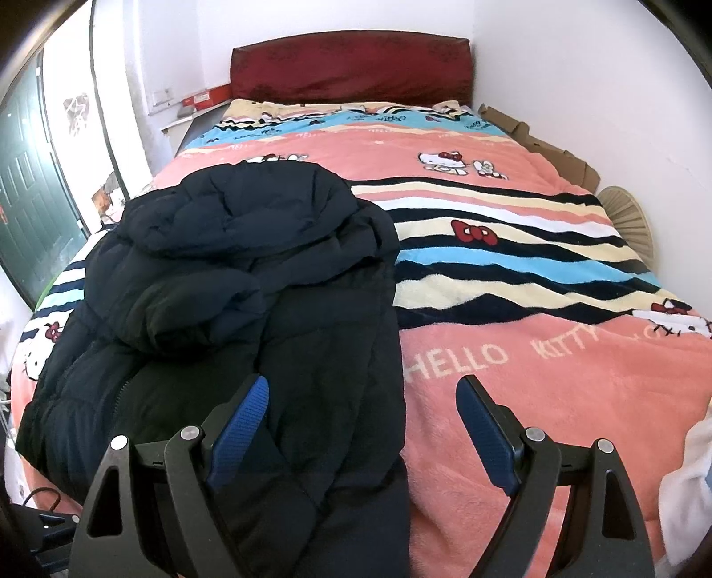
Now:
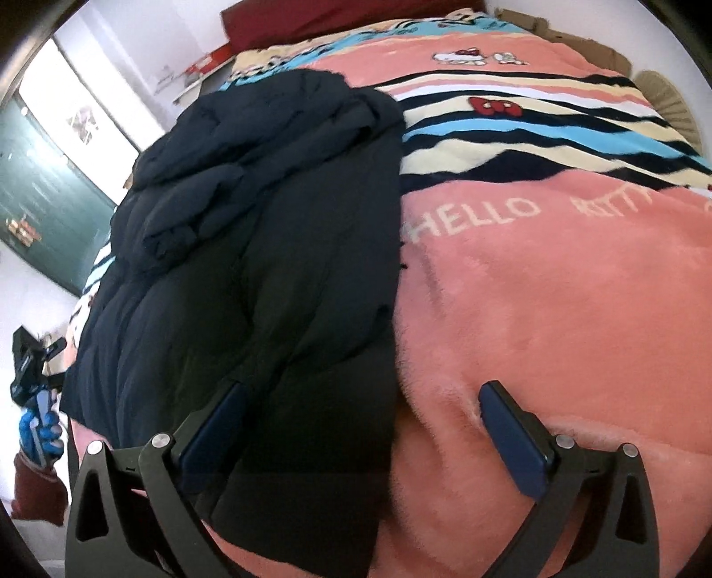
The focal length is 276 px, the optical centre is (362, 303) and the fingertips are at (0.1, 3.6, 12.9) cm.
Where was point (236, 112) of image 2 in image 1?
[250, 209]
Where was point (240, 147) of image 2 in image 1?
[250, 249]
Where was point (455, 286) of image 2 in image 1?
[442, 423]
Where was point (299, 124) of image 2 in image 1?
[306, 235]
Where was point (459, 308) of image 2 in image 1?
[446, 440]
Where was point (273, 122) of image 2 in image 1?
[286, 232]
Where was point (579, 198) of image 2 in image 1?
[538, 340]
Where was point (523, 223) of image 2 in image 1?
[495, 371]
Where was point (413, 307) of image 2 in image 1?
[410, 437]
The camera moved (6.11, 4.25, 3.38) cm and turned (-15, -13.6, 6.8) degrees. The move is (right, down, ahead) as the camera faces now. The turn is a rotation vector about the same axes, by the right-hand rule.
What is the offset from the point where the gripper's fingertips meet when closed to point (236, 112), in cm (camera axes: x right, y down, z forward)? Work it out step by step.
In image 1: (250, 209)
Lens distortion: too large to triangulate
Depth by eye ~ 19.3 cm
Right of the camera ~ -11.9 cm
Down from the camera ~ -18.0 cm
Offset = (right, down, depth) - fingertips = (-11.9, -18.0, 19.3) - (0.1, 3.6, 12.9) = (-12.0, -21.6, 6.4) cm
Between the fingers? no
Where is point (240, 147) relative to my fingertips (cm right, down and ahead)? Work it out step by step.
In image 1: (250, 249)
Lens distortion: too large to triangulate
Depth by eye ~ 21.1 cm
Right of the camera ~ -11.5 cm
Down from the camera ~ -14.7 cm
Offset = (right, down, depth) - fingertips = (-11.5, -14.7, 21.1) - (0.1, 3.6, 12.9) = (-11.6, -18.3, 8.2) cm
Between the fingers? no
